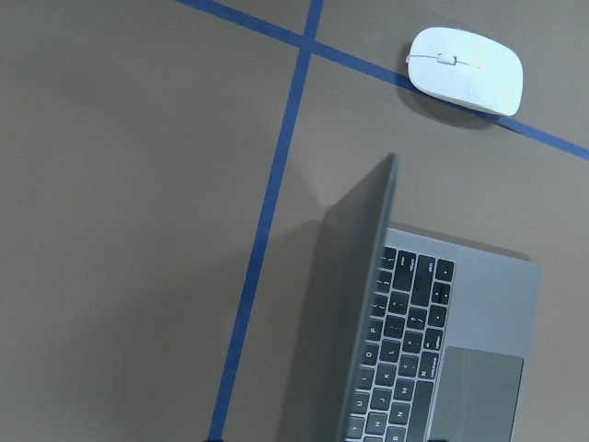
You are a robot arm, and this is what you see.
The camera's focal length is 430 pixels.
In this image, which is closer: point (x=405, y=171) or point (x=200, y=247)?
Point (x=200, y=247).
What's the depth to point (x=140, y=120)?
Approximately 0.29 metres.
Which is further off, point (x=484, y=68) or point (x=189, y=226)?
Point (x=484, y=68).
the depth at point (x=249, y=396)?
Approximately 0.31 metres.
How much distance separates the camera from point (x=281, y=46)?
Approximately 0.32 metres.
